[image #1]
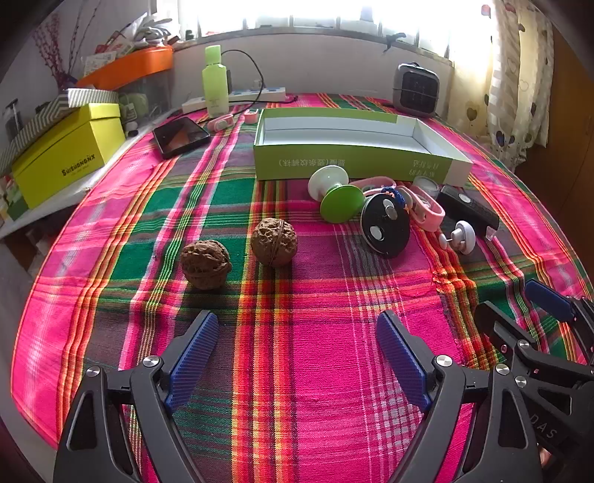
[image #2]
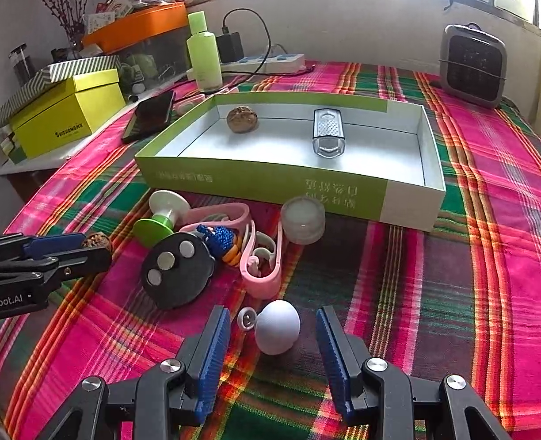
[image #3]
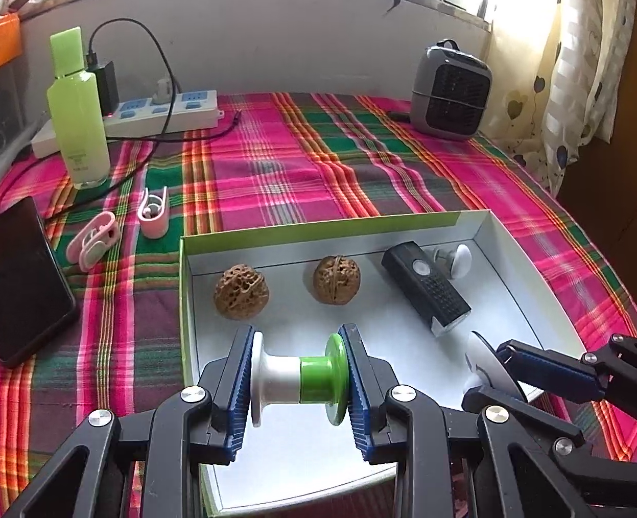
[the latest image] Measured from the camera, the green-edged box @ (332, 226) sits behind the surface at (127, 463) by 0.138 m.
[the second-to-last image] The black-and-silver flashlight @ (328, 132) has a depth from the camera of 0.217 m.
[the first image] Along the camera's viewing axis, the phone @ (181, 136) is 0.282 m out.
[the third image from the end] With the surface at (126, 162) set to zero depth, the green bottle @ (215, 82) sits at 0.050 m.
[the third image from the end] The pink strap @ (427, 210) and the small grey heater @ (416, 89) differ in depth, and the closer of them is the pink strap.
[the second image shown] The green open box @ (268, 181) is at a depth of 0.182 m.
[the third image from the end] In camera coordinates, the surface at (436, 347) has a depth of 0.103 m.
